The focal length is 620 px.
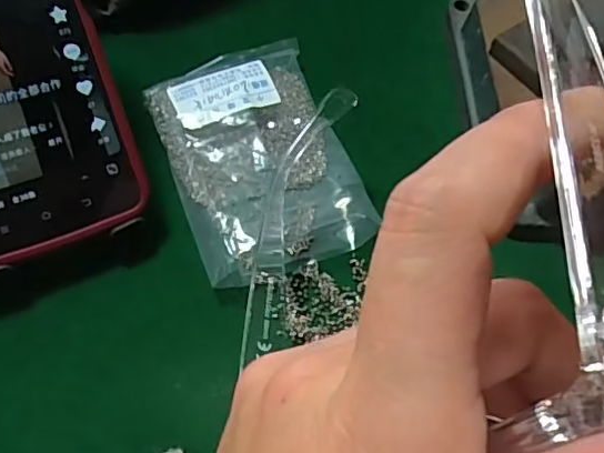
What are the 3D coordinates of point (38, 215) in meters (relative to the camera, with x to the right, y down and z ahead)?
(-0.102, -0.004, 0.238)

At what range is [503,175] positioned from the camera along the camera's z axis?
95 mm

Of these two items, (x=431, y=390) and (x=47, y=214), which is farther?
(x=47, y=214)

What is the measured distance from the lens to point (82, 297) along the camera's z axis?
0.828 ft

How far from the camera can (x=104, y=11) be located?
31.5 centimetres

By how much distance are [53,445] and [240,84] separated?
171 millimetres

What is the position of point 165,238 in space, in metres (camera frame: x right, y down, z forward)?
(-0.059, 0.005, 0.266)

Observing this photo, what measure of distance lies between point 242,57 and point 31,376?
172 millimetres

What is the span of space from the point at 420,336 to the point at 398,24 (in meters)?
0.31

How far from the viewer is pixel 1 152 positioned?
0.751ft

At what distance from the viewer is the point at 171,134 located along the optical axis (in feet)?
0.92

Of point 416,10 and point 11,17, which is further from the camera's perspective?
point 416,10

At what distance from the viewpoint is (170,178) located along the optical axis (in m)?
0.28

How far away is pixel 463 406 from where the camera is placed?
9.1cm

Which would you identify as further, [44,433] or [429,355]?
[44,433]

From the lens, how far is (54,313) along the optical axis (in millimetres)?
249

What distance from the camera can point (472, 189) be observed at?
0.09m

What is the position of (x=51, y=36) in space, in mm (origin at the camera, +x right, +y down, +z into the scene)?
(-93, -71, 230)

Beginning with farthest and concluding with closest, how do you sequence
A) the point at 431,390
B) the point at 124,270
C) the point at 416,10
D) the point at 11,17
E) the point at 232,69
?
the point at 416,10, the point at 232,69, the point at 124,270, the point at 11,17, the point at 431,390

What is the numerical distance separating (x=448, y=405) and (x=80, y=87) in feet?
0.65

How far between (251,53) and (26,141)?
119 mm

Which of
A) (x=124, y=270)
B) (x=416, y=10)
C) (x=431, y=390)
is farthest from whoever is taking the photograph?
(x=416, y=10)
